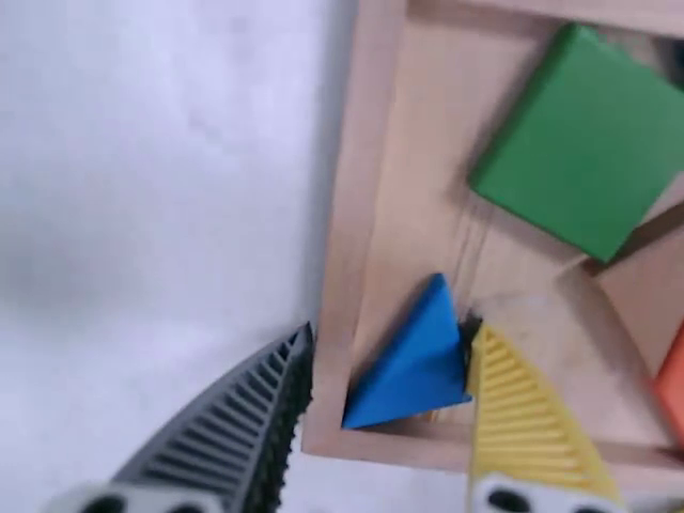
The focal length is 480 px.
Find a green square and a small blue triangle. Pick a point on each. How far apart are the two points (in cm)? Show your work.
Green square: at (588, 149), depth ~ 9.5 cm
Small blue triangle: at (417, 376), depth ~ 11.8 cm
Offset across the image ~ 5.8 cm
Depth offset = 11.8 - 9.5 = 2.3 cm
Total distance = sqrt(offset across the image**2 + depth offset**2) = sqrt(5.8**2 + 2.3**2) = 6.2 cm
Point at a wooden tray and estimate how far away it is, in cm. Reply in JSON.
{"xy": [440, 68], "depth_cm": 9.7}
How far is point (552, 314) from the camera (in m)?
0.118
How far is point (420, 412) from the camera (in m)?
0.121
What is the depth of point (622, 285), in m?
0.106
